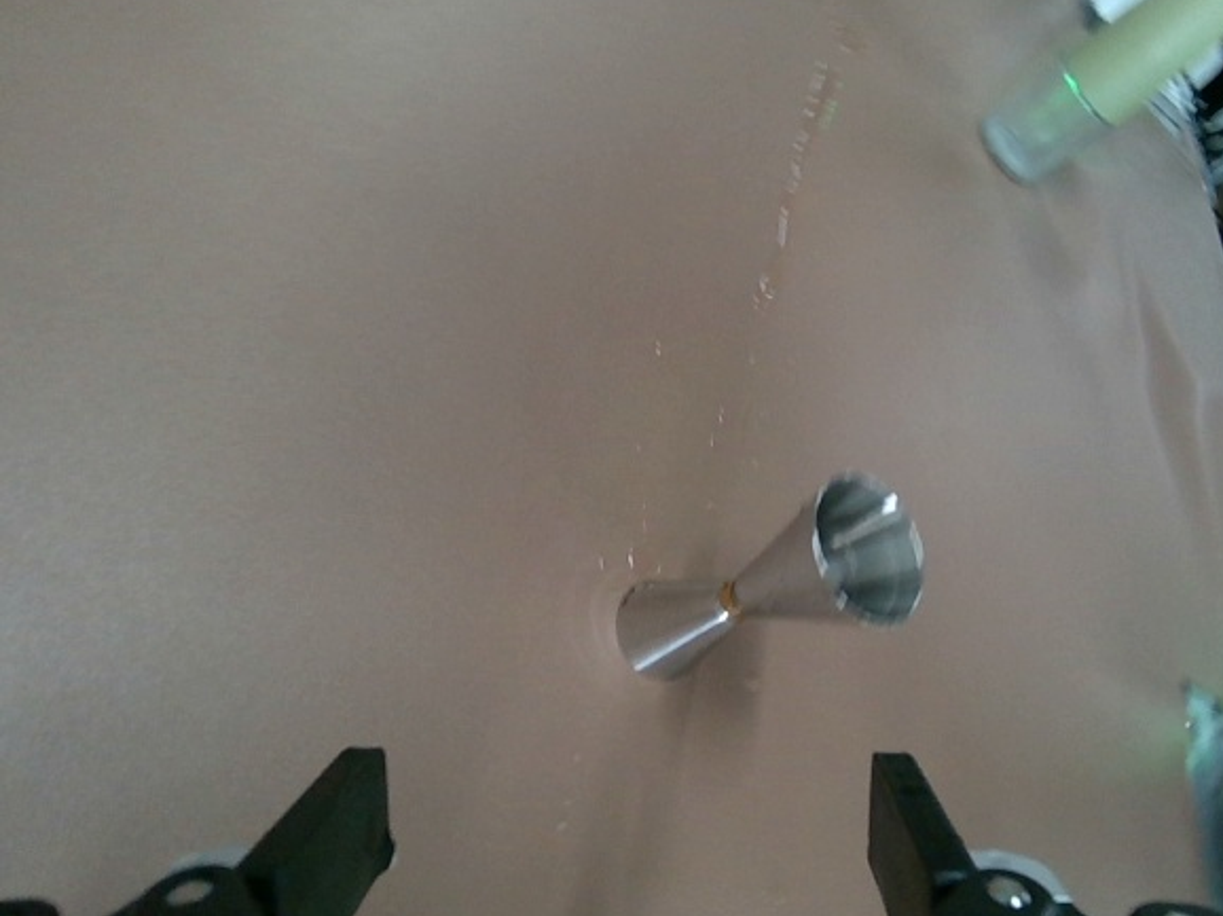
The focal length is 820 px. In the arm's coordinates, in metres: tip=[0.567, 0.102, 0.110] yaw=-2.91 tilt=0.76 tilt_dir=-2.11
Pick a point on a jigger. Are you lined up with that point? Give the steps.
Jigger: at (849, 553)
Where the gripper would land if lowered straight down: (434, 791)
Offset right in the picture ~ 0.103 m
Offset up in the picture ~ 0.071 m
Picture right, in the arm's axes = (cos(yaw), sin(yaw)) = (cos(-2.91), sin(-2.91)) = (-0.973, -0.230)
Picture up, in the arm's axes = (-sin(yaw), cos(yaw)) = (0.230, -0.973)
Move = offset right * picture right + offset up * picture up = 0.103 * (-0.973, -0.230) + 0.071 * (0.230, -0.973) = (-0.084, -0.093) m
Target = tip + move = (0.567, 0.102) + (-0.084, -0.093) = (0.483, 0.009) m
Distance to move = sqrt((-0.084)**2 + (-0.093)**2) = 0.125 m
Lined up (within 0.02 m)? 0.125 >= 0.02, so no
